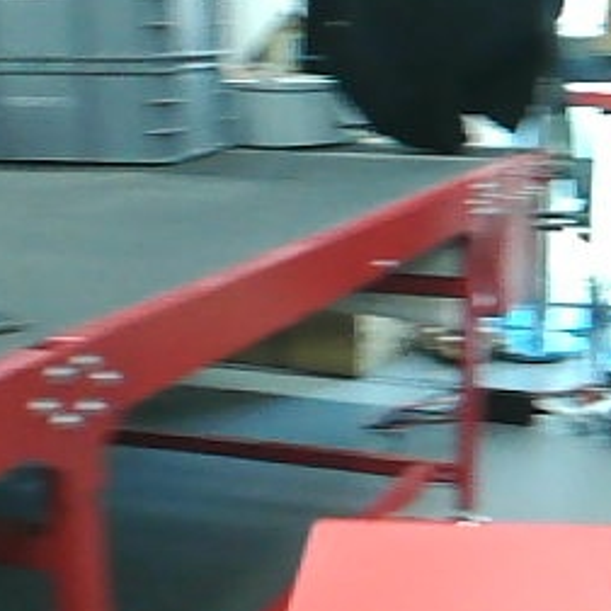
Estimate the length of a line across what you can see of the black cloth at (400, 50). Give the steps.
True size ≈ 56.7 cm
Endpoints: (309, 52), (556, 47)
Size in the image = √((556 − 309)² + (52 − 47)²) = 247 px
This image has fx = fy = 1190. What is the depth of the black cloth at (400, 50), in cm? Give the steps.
Depth = focal length × true size ÷ size in the image = 1190 × 56.7 ÷ 247 = 273.2 cm
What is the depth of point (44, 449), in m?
1.161
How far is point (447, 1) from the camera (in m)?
2.632
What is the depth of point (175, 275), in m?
1.500
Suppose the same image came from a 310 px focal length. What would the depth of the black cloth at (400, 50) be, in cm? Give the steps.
Depth = focal length × true size ÷ size in the image = 310 × 56.7 ÷ 247 = 71.2 cm
